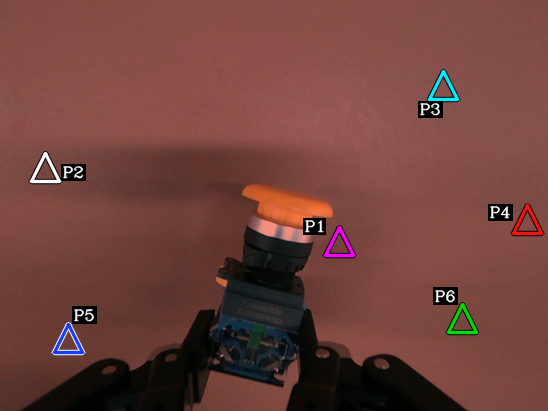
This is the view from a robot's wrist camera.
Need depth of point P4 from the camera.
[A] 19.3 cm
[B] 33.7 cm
A
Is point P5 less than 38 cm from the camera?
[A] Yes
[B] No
A
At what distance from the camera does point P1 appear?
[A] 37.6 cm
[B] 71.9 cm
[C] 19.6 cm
C
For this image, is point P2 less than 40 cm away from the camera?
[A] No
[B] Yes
B
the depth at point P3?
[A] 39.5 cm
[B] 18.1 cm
B
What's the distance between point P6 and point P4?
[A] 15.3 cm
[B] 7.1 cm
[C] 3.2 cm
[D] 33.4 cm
B
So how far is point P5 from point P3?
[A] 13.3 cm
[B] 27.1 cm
B
